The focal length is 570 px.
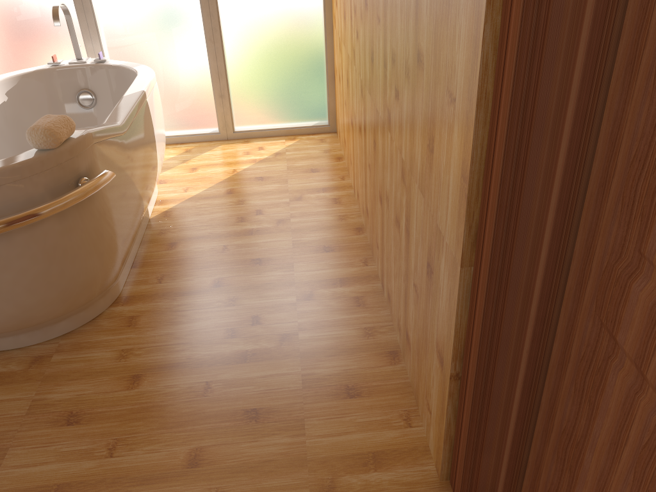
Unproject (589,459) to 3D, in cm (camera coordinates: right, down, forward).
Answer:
(45, 37, 98)

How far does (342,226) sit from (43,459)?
1.50 meters

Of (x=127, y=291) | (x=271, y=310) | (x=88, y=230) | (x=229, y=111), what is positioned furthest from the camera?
(x=229, y=111)

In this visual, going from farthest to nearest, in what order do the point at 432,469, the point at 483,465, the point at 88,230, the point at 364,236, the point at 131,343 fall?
the point at 364,236, the point at 131,343, the point at 88,230, the point at 432,469, the point at 483,465

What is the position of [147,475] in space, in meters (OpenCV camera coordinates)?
(-0.48, 0.61, 1.51)

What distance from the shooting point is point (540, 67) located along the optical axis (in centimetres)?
84

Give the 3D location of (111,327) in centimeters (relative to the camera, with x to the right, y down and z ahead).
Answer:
(-78, 29, 204)

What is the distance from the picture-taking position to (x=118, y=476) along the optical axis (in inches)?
59.3

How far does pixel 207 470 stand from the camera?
59.4 inches

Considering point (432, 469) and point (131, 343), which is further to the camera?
point (131, 343)

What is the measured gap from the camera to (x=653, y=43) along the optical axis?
72 cm

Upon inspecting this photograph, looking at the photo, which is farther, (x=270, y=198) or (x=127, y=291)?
(x=270, y=198)

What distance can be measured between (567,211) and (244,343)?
1.27m

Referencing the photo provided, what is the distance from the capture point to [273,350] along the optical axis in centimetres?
190

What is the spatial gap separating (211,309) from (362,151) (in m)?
0.93

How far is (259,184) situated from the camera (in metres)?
3.02

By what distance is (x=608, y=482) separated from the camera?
36.4 inches

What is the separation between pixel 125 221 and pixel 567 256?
162 cm

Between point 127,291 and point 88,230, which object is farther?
point 127,291

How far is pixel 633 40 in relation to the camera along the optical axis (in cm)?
75

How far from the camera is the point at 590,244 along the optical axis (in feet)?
2.98

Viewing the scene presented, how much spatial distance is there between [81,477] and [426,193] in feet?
3.83

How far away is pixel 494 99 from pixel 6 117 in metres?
2.69
